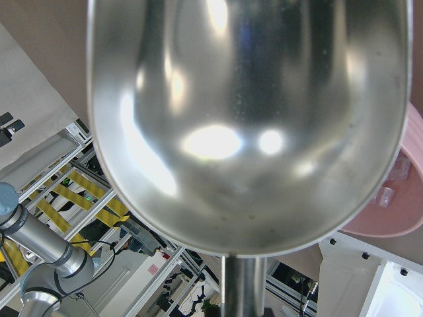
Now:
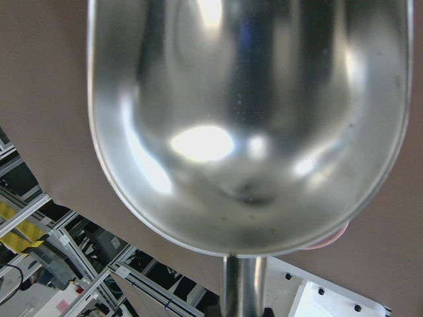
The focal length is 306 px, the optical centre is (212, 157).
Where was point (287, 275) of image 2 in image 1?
[364, 254]
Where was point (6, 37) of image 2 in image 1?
[73, 41]
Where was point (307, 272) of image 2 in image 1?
[386, 252]
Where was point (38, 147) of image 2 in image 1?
hidden
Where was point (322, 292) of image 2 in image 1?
[405, 273]
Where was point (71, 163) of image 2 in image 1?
hidden
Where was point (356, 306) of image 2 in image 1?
out of view
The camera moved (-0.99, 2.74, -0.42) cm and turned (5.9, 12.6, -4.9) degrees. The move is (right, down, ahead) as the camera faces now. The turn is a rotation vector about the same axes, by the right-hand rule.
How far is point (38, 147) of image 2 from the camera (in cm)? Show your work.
Match in image 1: hidden, so can't triangulate
Estimated depth ≈ 102.1 cm
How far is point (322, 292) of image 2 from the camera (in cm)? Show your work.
Match in image 1: (405, 273)
Lens distortion: small
Without the rotation = (405, 273) rotated by (-5.9, -12.6, 4.9) degrees = (317, 309)
Shift in y = 309 - 292 = 17 px
Pixels from centre = 309 - 157 = 152 px
Depth = (focal length × move down - pixels from centre × move ahead) / shift = (306 × 2.74 - 152 × (-0.42)) / 17 = (838.44 - (-63.84)) / 17 = 902.28 / 17 = 53.1 cm
